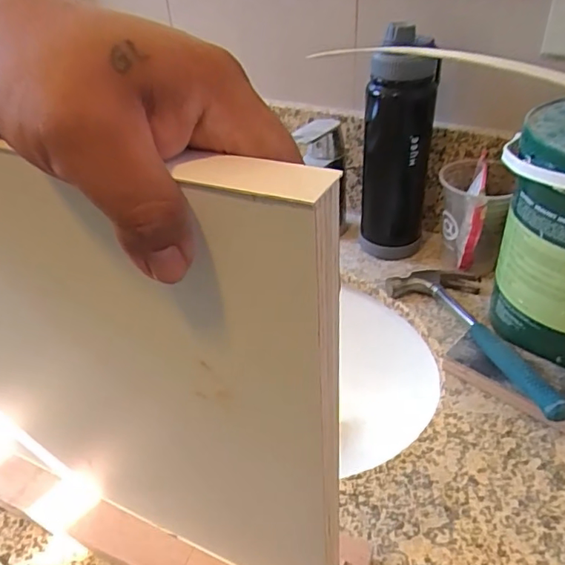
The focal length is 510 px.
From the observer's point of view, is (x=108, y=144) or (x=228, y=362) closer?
(x=108, y=144)

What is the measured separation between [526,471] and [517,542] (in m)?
0.063

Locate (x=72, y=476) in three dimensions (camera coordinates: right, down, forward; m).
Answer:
(-0.172, 0.159, 0.422)

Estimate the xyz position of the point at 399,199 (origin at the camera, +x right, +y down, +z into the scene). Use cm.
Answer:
(14.8, -10.5, 65.0)

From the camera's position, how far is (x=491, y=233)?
2.029 ft

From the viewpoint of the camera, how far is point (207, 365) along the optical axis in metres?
0.229

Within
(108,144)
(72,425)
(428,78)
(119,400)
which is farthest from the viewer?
(428,78)

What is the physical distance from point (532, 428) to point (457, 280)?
205 millimetres

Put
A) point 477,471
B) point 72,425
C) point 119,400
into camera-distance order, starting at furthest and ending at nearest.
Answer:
1. point 477,471
2. point 72,425
3. point 119,400

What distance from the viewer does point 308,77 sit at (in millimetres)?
839

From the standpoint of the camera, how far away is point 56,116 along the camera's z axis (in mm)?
149

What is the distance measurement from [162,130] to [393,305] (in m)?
0.485

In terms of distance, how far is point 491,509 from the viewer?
0.403 m

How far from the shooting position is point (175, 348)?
0.774ft

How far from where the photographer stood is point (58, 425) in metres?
0.371

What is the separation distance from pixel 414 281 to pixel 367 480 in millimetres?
261

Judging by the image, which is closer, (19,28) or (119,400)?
(19,28)

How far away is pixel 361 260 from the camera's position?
0.681 meters

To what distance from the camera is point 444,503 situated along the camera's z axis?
410 mm

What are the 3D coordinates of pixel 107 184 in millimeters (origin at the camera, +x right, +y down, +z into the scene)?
(-52, -29, 153)

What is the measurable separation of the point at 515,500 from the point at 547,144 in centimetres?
28.8

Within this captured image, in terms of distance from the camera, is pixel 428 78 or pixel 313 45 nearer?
pixel 428 78

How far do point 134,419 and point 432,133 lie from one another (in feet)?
1.598
